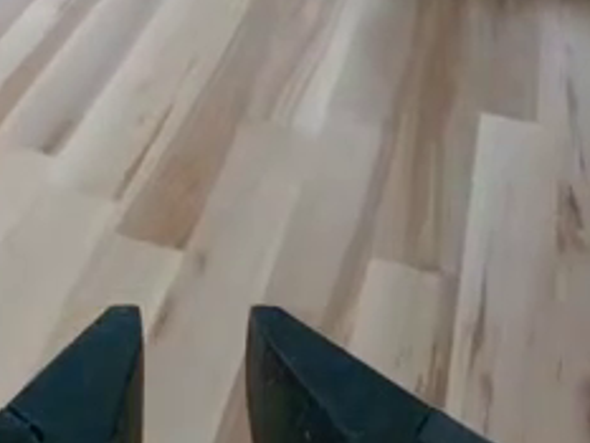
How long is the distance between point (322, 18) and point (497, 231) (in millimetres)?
217

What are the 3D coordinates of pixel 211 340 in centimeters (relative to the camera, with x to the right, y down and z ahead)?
(-3.9, 5.4, 37.5)

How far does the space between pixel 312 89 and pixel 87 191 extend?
0.17m

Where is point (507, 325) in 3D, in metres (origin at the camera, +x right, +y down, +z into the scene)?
(0.096, 0.048, 0.409)

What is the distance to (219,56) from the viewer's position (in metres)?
0.54

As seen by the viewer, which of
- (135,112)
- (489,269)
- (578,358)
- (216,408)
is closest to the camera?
(216,408)

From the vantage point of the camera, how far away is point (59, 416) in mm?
71

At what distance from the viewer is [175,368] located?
0.36 m

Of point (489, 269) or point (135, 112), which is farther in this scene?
point (135, 112)

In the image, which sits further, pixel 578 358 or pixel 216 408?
pixel 578 358

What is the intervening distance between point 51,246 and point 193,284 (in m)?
0.07

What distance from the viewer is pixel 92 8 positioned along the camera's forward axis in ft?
1.85

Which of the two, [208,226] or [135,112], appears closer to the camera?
[208,226]

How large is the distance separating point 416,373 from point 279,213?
111 mm

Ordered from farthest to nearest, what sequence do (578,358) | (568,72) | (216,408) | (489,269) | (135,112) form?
(568,72), (135,112), (489,269), (578,358), (216,408)

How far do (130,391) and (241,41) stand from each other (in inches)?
19.53

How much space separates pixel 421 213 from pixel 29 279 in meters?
0.21

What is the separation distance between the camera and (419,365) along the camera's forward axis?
1.264 feet

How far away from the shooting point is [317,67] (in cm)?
54.4

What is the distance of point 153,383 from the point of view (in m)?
0.35

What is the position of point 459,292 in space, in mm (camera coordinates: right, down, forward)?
(76, 34, 421)

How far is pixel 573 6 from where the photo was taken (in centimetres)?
63.8

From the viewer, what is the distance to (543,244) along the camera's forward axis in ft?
1.49
